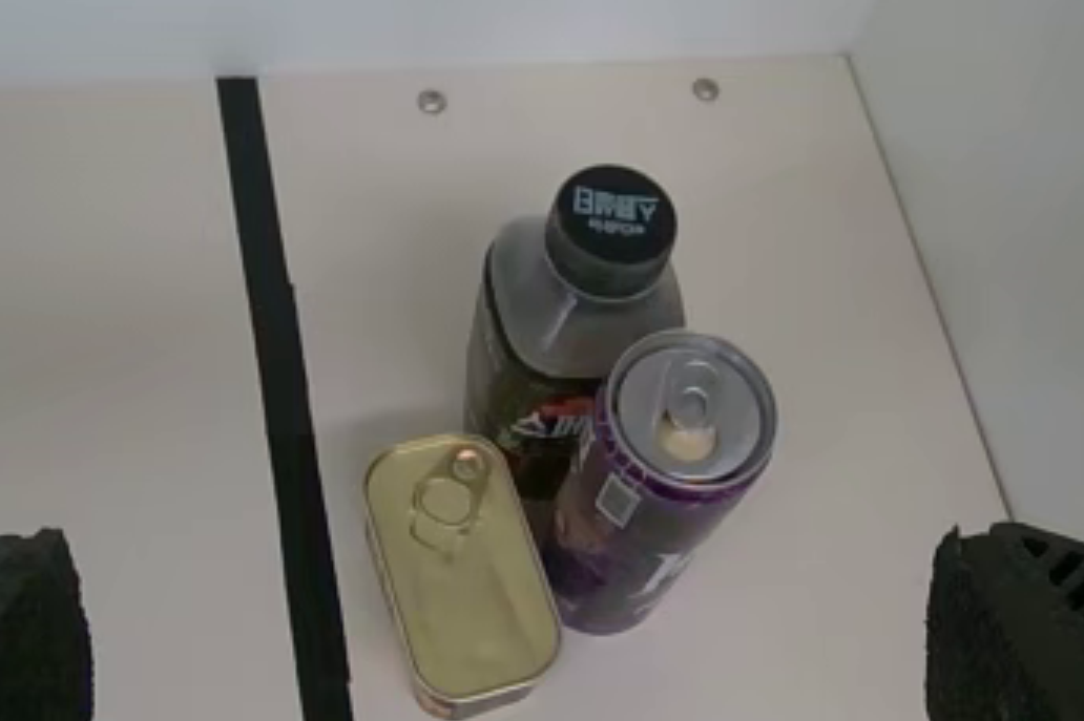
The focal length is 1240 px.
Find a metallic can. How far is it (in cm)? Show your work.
Pixel: (445, 517)
Edges: (419, 442), (502, 703)
Span in the image = √((502 − 419)² + (703 − 442)²) = 274 px
True span ≈ 10.3 cm
Distance from the camera = focal length × true span / span in the image = 1240 × 10.3 / 274 = 46.6 cm
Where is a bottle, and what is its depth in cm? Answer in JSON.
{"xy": [578, 281], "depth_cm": 39.3}
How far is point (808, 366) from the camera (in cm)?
57.8
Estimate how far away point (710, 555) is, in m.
0.53
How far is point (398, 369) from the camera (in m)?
0.54
